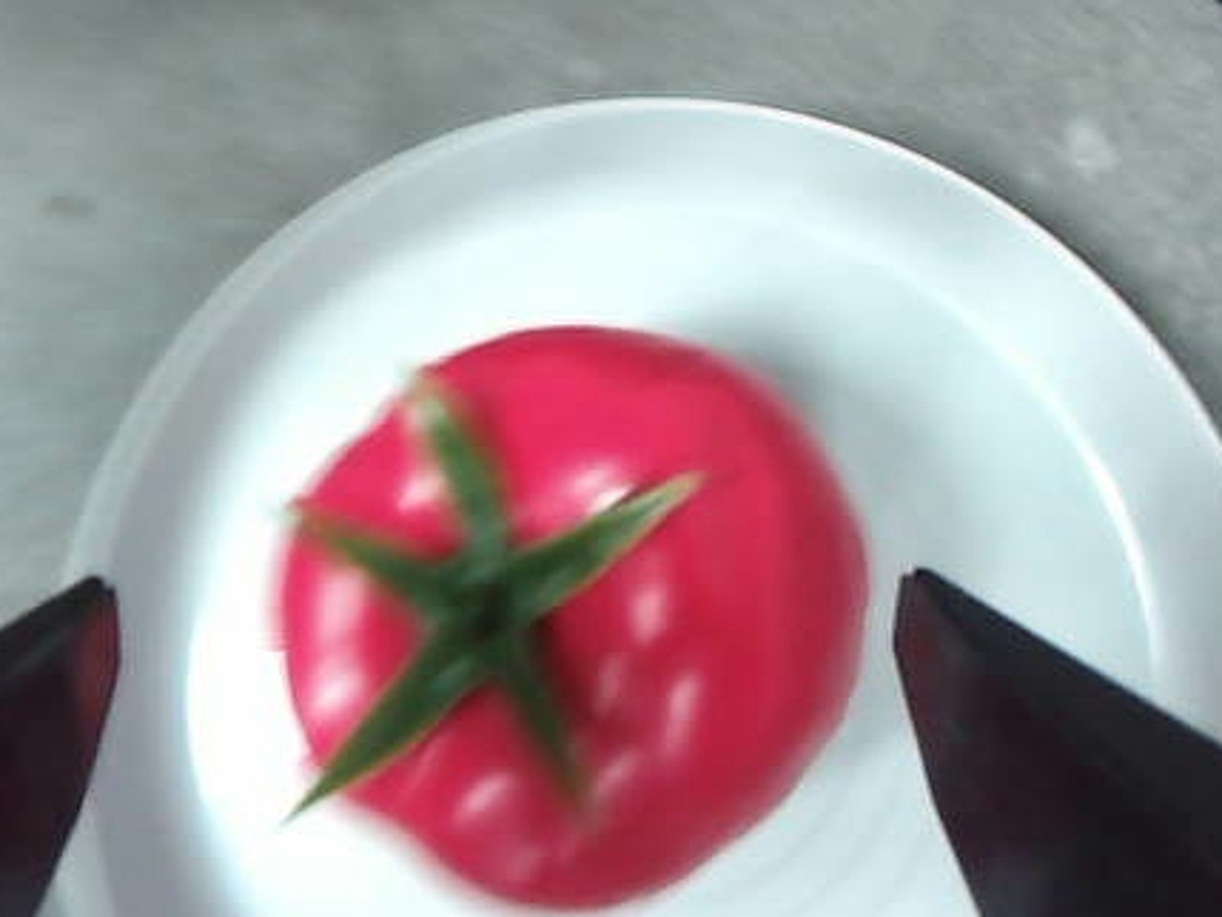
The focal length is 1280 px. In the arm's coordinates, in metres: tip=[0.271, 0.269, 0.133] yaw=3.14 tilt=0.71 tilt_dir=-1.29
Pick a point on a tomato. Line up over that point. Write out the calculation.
Tomato: pixel (576, 736)
Spot straight below the gripper: (570, 633)
Offset right in the image ≈ 0.000 m
Offset up in the image ≈ -0.011 m
Image right, in the arm's axes = (cos(yaw), sin(yaw)) = (cos(3.14), sin(3.14)) = (-1.000, 0.002)
Image up, in the arm's axes = (-sin(yaw), cos(yaw)) = (-0.002, -1.000)
Move = offset right · image right + offset up · image up = 0.000 · (-1.000, 0.002) + (-0.011) · (-0.002, -1.000) = (0.000, 0.011) m
Goal = tip + move = (0.271, 0.269) + (0.000, 0.011) = (0.271, 0.280) m
Distance to move = √(0.000² + 0.011²) = 0.011 m
Lined up before moving (within 0.02 m)? 0.011 < 0.02, so yes
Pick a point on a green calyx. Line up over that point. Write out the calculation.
Green calyx: pixel (479, 596)
Spot straight below the gripper: (570, 633)
Offset right in the image ≈ -0.011 m
Offset up in the image ≈ 0.005 m
Image right, in the arm's axes = (cos(yaw), sin(yaw)) = (cos(3.14), sin(3.14)) = (-1.000, 0.002)
Image up, in the arm's axes = (-sin(yaw), cos(yaw)) = (-0.002, -1.000)
Move = offset right · image right + offset up · image up = -0.011 · (-1.000, 0.002) + 0.005 · (-0.002, -1.000) = (0.011, -0.005) m
Goal = tip + move = (0.271, 0.269) + (0.011, -0.005) = (0.282, 0.264) m
Distance to move = √(0.011² + (-0.005)²) = 0.012 m
Lined up before moving (within 0.02 m)? 0.012 < 0.02, so yes
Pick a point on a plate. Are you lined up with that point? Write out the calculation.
Plate: pixel (1026, 451)
Spot straight below the gripper: (570, 633)
Offset right in the image ≈ 0.063 m
Offset up in the image ≈ 0.032 m
Image right, in the arm's axes = (cos(yaw), sin(yaw)) = (cos(3.14), sin(3.14)) = (-1.000, 0.002)
Image up, in the arm's axes = (-sin(yaw), cos(yaw)) = (-0.002, -1.000)
Move = offset right · image right + offset up · image up = 0.063 · (-1.000, 0.002) + 0.032 · (-0.002, -1.000) = (-0.063, -0.032) m
Goal = tip + move = (0.271, 0.269) + (-0.063, -0.032) = (0.208, 0.237) m
Distance to move = √((-0.063)² + (-0.032)²) = 0.071 m
Lined up (within 0.02 m)? 0.071 ≥ 0.02, so no
